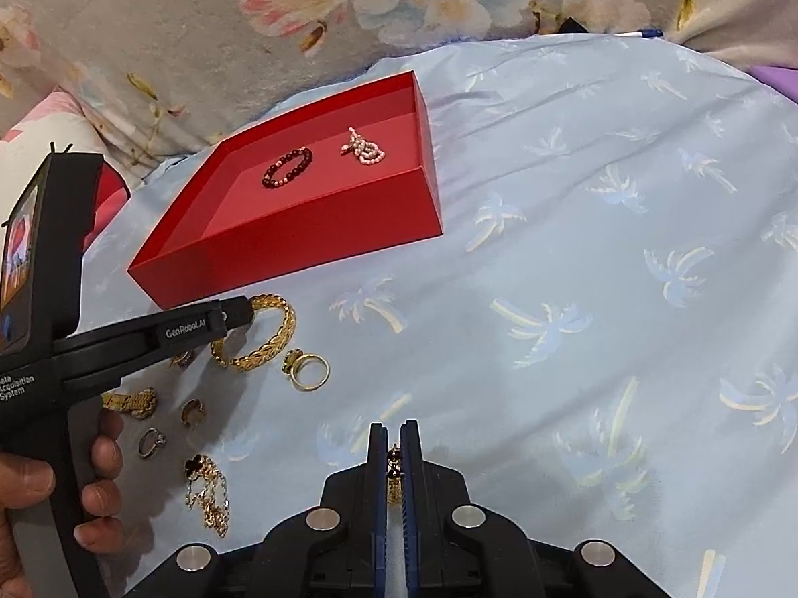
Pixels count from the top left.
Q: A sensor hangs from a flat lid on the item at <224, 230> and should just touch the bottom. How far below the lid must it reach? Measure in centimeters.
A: Around 5 cm.
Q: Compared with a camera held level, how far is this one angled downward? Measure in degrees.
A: Around 41 deg.
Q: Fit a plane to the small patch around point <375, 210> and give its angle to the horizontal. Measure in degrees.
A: Around 90 deg.
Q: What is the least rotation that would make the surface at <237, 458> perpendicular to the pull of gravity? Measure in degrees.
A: Around 0 deg.
